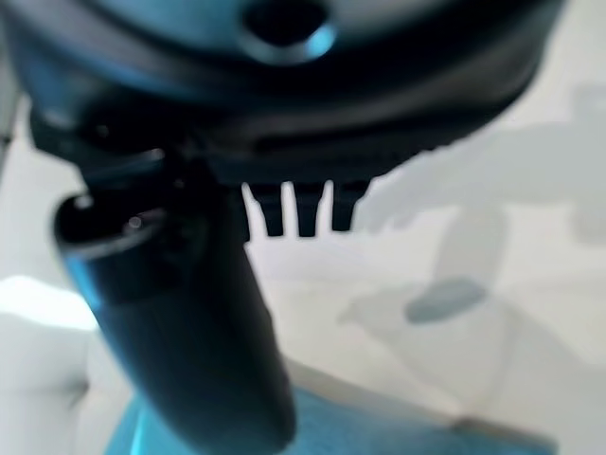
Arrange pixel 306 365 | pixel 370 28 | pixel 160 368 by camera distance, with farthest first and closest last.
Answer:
pixel 306 365 → pixel 160 368 → pixel 370 28

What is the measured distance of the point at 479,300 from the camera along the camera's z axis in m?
0.22

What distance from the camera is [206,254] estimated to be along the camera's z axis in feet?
0.22

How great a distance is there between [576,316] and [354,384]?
0.19m

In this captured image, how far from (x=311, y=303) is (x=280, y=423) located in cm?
24.9

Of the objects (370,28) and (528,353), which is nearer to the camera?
(370,28)

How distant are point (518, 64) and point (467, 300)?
0.693 feet

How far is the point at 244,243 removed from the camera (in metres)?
0.08

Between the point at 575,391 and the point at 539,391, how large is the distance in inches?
0.76

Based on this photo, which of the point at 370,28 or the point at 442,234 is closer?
the point at 370,28

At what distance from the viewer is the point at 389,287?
0.27 meters

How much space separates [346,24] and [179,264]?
0.176ft

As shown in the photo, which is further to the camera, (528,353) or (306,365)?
(306,365)

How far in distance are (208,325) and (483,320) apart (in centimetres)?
22.2

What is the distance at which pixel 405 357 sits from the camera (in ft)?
0.84

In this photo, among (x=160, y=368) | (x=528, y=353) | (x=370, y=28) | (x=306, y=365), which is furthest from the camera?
(x=306, y=365)

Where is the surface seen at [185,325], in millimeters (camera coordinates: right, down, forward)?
(-27, 20, 66)

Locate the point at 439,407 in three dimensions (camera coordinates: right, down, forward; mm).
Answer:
(111, 137, 231)

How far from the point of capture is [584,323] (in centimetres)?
17.7

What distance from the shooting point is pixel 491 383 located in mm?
209

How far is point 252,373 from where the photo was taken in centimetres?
8.2

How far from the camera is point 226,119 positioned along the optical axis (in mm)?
54

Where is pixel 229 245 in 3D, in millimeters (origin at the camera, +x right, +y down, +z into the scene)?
(-18, 2, 72)
